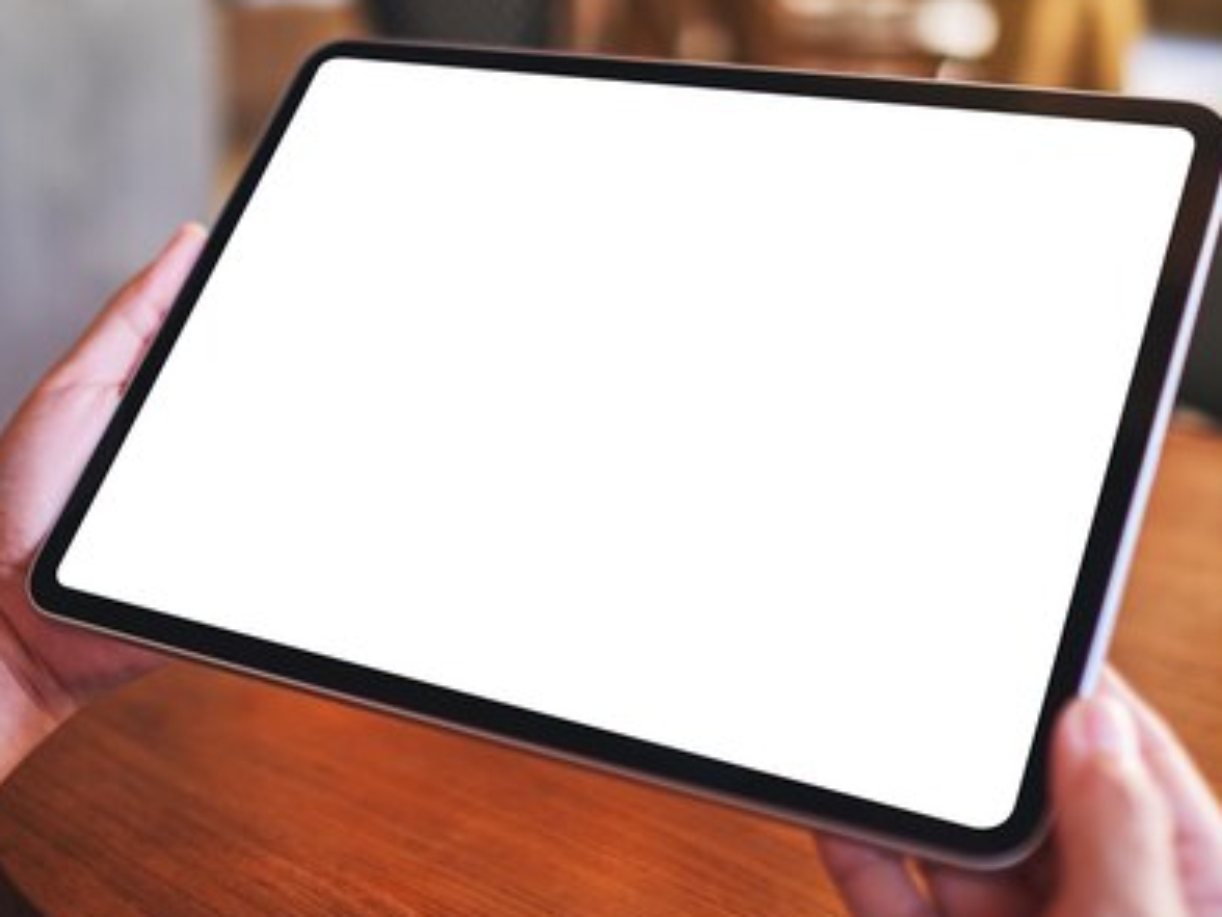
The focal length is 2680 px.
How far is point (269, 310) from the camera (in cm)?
65.2
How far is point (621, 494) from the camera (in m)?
0.584
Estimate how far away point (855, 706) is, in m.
0.540
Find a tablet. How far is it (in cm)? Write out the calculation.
Location: (668, 419)
Edges: (107, 438), (1164, 410)
Apparent size = sqrt((1164 - 107)^2 + (438 - 410)^2) = 1057 px
True size: about 23.2 cm
Distance from the camera = focal length * true size / apparent size = 2680 * 23.2 / 1057 = 58.8 cm
